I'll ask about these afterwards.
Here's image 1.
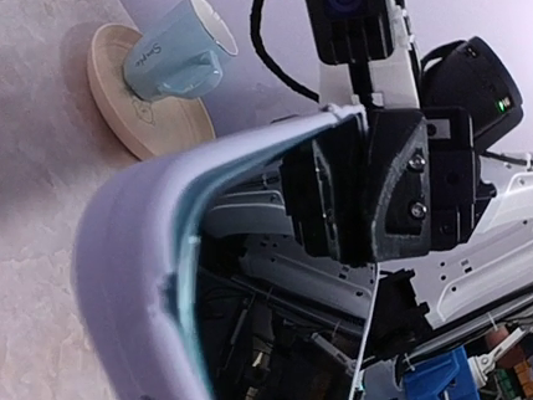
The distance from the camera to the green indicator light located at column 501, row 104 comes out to 24.6 centimeters.
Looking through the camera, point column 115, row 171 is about 37.5 centimeters away.
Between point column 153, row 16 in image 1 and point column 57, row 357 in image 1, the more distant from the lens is point column 153, row 16 in image 1.
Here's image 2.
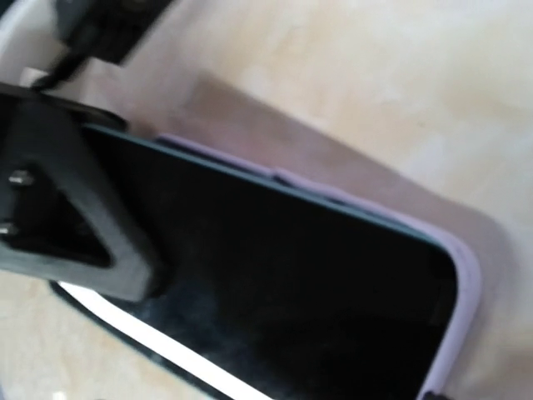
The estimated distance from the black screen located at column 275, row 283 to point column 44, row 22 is 13.6 centimeters.
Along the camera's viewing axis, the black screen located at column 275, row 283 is 11.8 centimeters out.
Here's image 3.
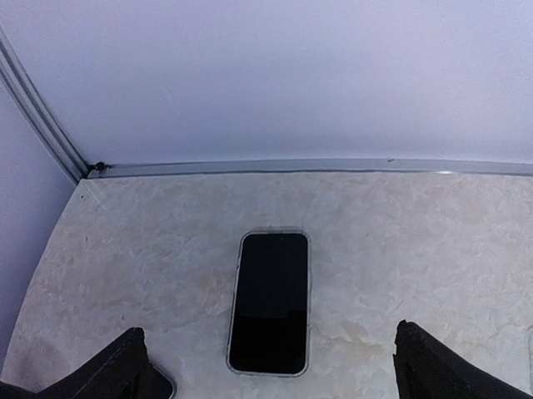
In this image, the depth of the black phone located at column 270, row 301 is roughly 26.9 centimeters.
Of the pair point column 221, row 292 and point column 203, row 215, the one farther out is point column 203, row 215.
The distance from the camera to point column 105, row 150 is 45.1 centimeters.
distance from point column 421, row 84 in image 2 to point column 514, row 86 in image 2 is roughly 2.7 centimeters
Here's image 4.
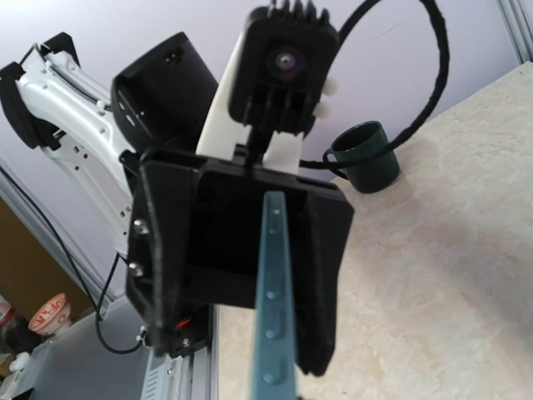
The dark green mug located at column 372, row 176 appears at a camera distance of 64.5 centimeters.
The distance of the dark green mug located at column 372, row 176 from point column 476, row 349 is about 35.0 centimeters.
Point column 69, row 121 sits 37.2 centimeters from the camera.
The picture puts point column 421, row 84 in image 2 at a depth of 11.9 centimeters.
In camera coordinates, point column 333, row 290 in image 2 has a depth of 11.0 centimeters.
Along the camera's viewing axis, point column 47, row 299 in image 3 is 30.8 centimeters out.
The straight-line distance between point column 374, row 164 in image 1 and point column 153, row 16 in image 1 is 58.3 centimeters.
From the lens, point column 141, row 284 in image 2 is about 13.0 centimeters away.
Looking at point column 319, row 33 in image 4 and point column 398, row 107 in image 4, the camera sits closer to point column 319, row 33 in image 4.
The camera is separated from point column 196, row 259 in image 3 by 32.2 centimeters.
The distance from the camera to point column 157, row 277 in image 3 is 31.3 centimeters.
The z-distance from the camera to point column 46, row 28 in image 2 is 15.4 centimeters.
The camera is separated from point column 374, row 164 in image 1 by 15.1 centimeters.
